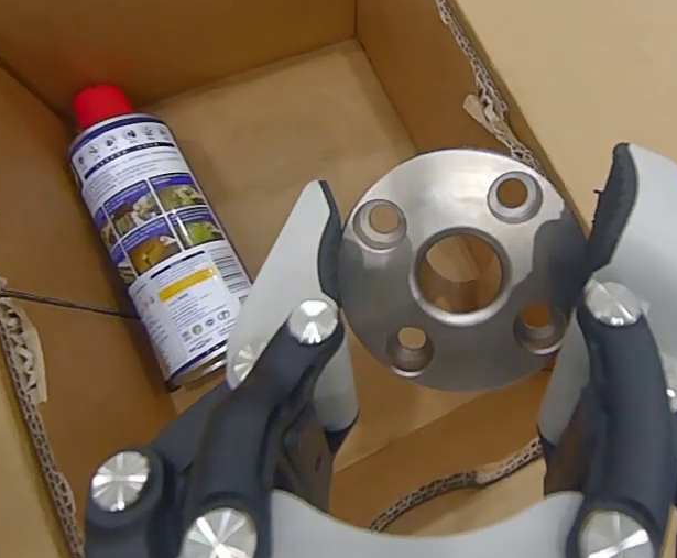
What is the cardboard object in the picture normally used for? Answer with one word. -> Storage
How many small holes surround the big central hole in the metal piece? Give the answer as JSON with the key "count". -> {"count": 4}
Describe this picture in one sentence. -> A robot gripper holds a round metal disc with holes in it above an open cardboard box that has a red-capped can inside.
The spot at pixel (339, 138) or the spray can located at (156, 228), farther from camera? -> the spot at pixel (339, 138)
